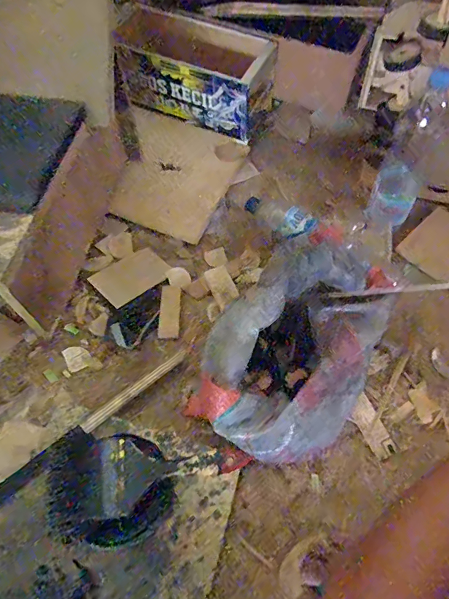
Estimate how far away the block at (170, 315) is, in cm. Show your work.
Opposite edges: (171, 286), (168, 339)
Real size ≈ 9.8 cm
Size in the image = √((171 - 168)² + (339 - 286)²) = 53 px
Focal length ≈ 410 px
Distance = focal length · real size / size in the image = 410 · 9.8 / 53 = 75.8 cm
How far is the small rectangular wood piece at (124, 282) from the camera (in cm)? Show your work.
Opposite edges: (101, 295), (160, 258)
Real size ≈ 13.4 cm
Size in the image = √((160 - 101)² + (295 - 258)²) = 70 px
Distance = focal length · real size / size in the image = 410 · 13.4 / 70 = 78.5 cm
